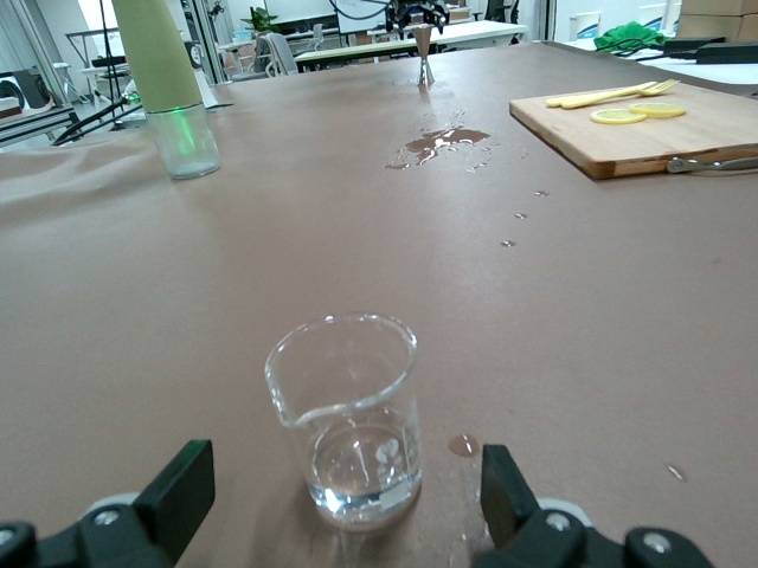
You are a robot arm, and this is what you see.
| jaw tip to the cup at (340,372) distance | 4 cm |
